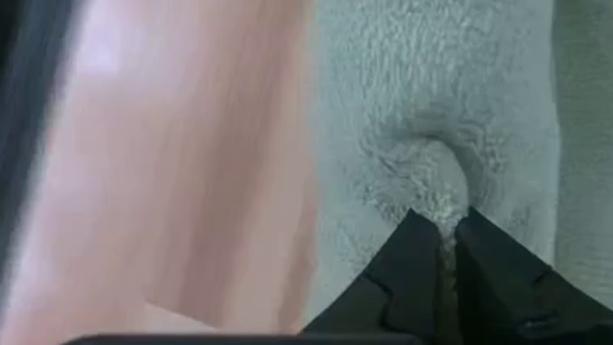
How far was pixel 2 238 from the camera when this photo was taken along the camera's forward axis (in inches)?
7.54

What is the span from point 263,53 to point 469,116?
0.074 metres

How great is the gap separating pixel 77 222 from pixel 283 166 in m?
0.073

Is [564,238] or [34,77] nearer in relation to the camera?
[564,238]

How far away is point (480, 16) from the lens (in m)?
0.104

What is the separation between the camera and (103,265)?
176 mm

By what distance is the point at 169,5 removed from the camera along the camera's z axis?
17.0 centimetres

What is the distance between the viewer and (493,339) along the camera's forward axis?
6.7cm

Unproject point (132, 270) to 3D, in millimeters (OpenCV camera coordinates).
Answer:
(-53, 30, 172)

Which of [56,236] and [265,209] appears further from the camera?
[56,236]

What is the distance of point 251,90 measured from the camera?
0.159 m

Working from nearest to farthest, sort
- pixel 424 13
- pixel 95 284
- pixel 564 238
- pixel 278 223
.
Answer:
pixel 424 13 → pixel 564 238 → pixel 278 223 → pixel 95 284

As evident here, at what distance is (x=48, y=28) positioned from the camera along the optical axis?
0.188m

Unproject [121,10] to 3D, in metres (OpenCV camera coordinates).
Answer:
(-0.060, -0.053, 0.177)

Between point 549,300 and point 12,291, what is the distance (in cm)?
17.9

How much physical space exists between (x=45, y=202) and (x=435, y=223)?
0.142 m

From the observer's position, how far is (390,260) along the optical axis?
0.078m

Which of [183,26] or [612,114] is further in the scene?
[183,26]

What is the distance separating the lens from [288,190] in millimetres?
154

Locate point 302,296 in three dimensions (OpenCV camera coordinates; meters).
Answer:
(-0.001, 0.035, 0.151)

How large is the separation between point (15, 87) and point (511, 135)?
0.548 feet

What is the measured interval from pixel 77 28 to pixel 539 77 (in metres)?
0.150

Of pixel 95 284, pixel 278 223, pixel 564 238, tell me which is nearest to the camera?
pixel 564 238
